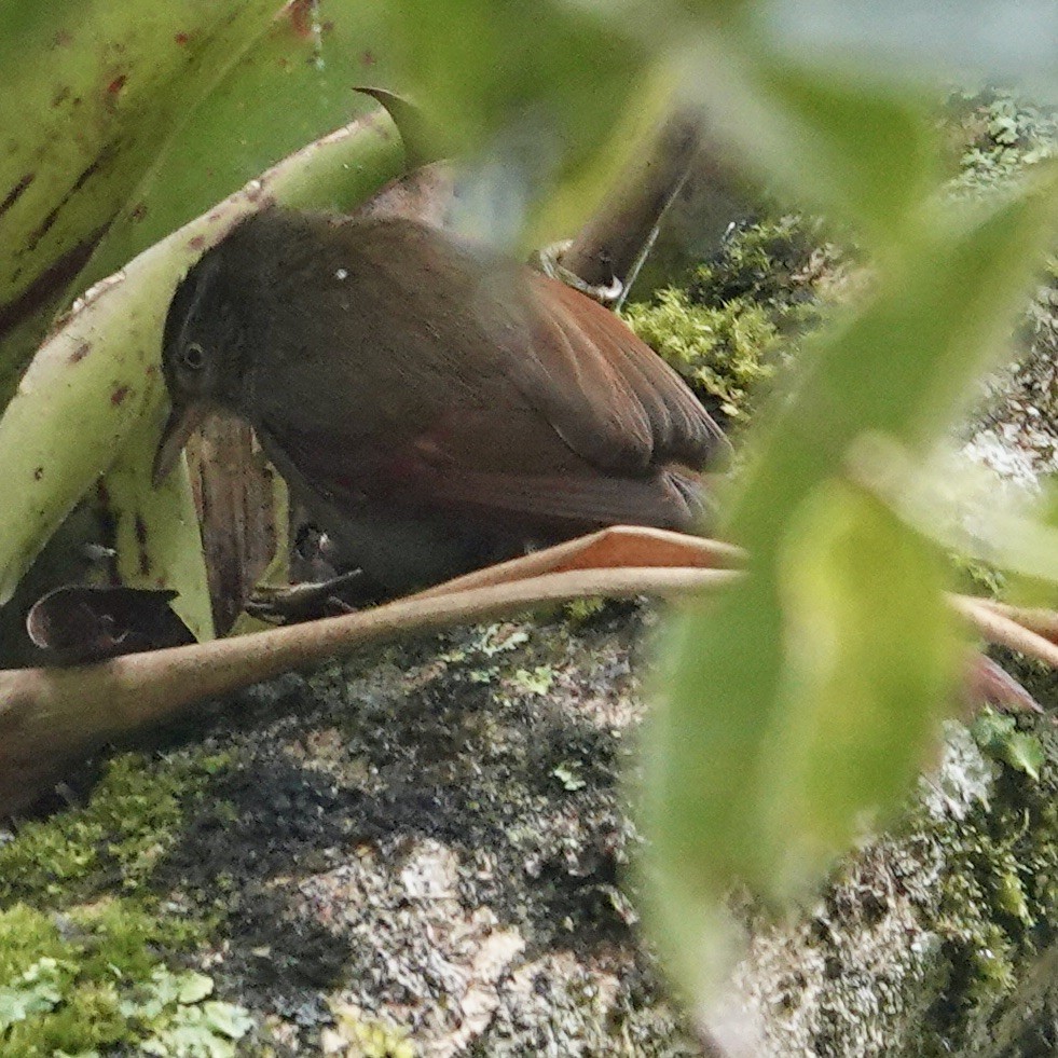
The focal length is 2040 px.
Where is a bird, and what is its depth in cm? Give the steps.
Location: (430, 393)
Edge pixels: (172, 311), (702, 483)
Apparent size = sqrt((702 - 172)^2 + (483 - 311)^2) = 557 px
Physical size ≈ 9.3 cm
Distance from the camera = focal length * physical size / apparent size = 2040 * 9.3 / 557 = 34.1 cm
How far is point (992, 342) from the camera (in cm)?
14.0
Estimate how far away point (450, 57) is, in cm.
14.1
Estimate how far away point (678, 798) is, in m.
0.143
